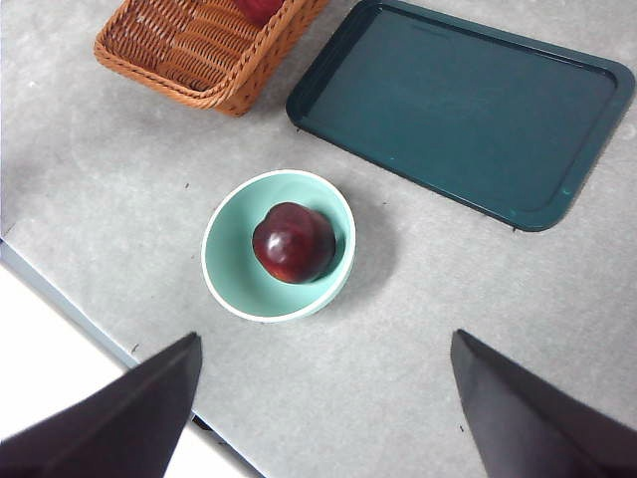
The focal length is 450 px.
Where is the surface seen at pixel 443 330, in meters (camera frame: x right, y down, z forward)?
(0.086, 0.068, 0.332)

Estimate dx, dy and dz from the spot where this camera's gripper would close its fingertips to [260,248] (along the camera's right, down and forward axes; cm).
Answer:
(-5.0, -2.2, 21.2)

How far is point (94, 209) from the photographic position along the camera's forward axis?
1.526 ft

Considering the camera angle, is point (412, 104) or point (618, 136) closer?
point (618, 136)

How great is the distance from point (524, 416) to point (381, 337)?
26.1 centimetres

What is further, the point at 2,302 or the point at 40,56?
the point at 40,56

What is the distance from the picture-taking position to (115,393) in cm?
8.8

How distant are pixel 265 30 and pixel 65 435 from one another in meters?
0.394

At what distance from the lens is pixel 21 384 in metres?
0.409

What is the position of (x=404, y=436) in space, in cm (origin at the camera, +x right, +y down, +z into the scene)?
(5.4, 13.8, 31.3)

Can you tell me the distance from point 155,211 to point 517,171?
0.332m

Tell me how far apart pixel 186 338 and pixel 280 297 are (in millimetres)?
255

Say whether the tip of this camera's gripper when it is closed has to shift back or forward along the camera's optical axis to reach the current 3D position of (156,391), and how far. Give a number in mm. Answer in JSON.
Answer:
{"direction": "back", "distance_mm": 28}

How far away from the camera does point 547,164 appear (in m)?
0.352

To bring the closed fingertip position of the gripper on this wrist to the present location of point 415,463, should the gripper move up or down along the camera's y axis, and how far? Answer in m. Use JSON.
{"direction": "down", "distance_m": 0.123}

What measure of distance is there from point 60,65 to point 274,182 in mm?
399

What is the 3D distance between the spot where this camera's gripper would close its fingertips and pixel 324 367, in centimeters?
23.2

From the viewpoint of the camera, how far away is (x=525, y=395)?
0.280 ft

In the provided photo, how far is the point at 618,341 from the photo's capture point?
0.984 ft

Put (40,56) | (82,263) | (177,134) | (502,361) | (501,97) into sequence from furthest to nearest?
(40,56)
(177,134)
(82,263)
(501,97)
(502,361)

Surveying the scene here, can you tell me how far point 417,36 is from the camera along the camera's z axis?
432mm

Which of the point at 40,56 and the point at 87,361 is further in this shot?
the point at 40,56

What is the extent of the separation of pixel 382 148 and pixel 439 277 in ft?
0.414

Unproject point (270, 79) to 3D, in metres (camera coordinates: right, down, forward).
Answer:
(-0.058, -0.165, 0.466)

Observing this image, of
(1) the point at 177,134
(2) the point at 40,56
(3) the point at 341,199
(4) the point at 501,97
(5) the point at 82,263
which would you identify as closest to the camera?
(3) the point at 341,199

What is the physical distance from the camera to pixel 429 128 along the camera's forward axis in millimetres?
392

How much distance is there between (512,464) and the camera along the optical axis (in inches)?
3.58
